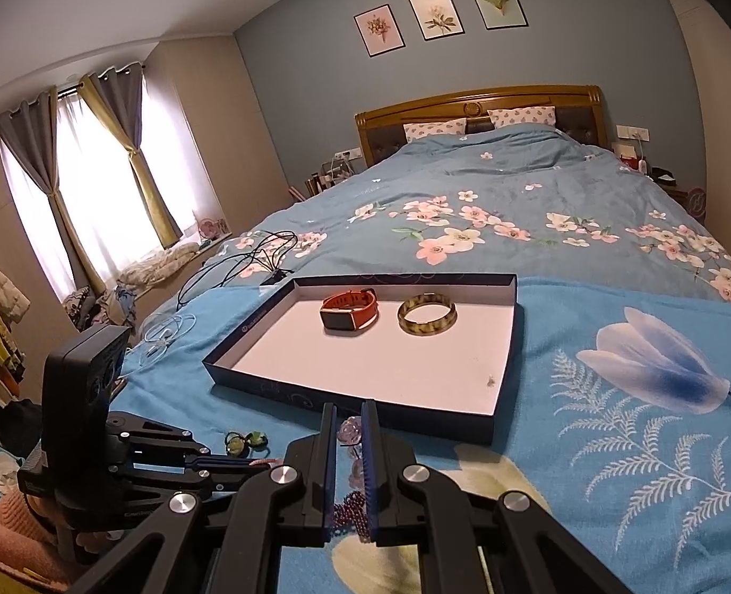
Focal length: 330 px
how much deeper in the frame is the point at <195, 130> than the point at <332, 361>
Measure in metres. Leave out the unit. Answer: 1.77
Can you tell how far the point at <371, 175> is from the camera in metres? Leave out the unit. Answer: 1.68
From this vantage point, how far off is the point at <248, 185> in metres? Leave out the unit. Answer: 2.60
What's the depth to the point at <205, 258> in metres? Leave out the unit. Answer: 2.30
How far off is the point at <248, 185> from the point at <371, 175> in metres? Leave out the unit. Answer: 1.42
